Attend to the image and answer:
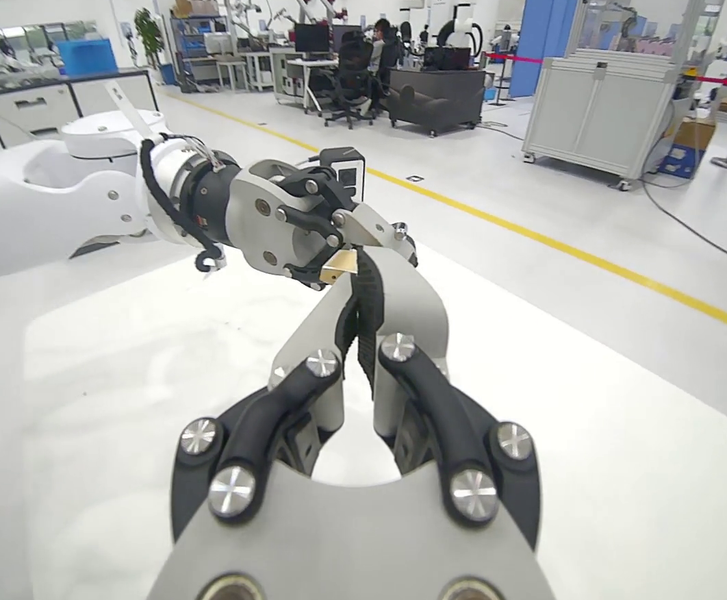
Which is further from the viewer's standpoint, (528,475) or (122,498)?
(122,498)

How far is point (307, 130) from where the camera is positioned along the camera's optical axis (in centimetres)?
399.1

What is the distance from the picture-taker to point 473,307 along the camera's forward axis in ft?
1.57

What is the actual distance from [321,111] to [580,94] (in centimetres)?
310.0

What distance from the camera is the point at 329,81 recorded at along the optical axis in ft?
13.61

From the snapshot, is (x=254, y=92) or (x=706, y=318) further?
(x=254, y=92)

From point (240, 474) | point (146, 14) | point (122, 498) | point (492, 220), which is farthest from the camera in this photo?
point (146, 14)

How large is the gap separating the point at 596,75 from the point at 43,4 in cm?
781.8

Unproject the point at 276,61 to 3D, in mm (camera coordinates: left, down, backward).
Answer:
(1305, -3680, -4608)

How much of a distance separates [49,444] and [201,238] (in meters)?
0.31

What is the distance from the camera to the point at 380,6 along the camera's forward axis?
18.199 feet

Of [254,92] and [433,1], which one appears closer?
[433,1]

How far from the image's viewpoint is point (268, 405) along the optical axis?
78 millimetres

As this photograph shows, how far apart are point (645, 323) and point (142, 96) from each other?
283.9 cm

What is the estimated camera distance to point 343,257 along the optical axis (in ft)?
0.67

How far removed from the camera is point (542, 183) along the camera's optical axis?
8.685 feet

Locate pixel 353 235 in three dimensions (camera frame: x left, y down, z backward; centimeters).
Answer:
(0.4, -3.9, -19.6)

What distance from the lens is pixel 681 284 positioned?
1.65m

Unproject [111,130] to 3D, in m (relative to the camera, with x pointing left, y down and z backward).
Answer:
(0.183, -0.123, -0.211)

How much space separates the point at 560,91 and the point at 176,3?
19.811 feet

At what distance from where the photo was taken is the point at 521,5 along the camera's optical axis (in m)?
5.67

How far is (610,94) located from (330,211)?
10.619ft

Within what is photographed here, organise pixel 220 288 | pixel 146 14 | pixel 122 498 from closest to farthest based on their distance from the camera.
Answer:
pixel 122 498 → pixel 220 288 → pixel 146 14
